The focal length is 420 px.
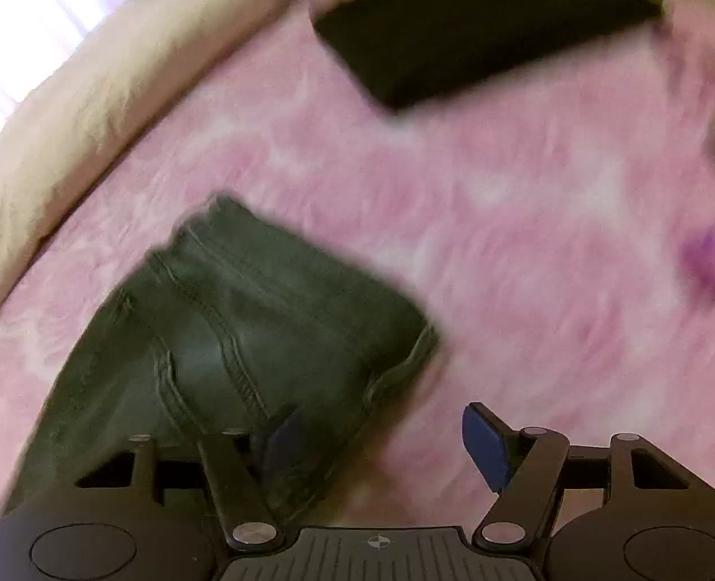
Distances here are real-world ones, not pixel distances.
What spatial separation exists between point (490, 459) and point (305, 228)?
222 mm

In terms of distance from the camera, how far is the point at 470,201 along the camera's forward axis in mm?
259

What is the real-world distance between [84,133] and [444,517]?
1.923 ft

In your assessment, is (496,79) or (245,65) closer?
(496,79)

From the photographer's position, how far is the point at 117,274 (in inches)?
14.07

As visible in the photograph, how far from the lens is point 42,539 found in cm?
4.5

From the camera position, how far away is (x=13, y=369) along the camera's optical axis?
36.4 centimetres

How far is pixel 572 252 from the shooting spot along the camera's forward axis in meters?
0.22

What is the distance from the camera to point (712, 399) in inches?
5.88

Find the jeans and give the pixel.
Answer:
(244, 325)

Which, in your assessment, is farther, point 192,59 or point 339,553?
point 192,59

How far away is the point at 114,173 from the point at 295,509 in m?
0.48

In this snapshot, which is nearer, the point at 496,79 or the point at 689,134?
the point at 689,134

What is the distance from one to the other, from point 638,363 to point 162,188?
1.436ft

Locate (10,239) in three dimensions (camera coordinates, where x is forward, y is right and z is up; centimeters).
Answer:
(42.6, -46.7, 7.5)

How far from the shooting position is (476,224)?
0.818 ft

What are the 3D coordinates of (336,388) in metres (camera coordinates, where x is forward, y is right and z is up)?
(0.207, -0.011, -0.049)

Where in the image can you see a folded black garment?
(487, 19)

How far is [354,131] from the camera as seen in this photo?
0.34 m
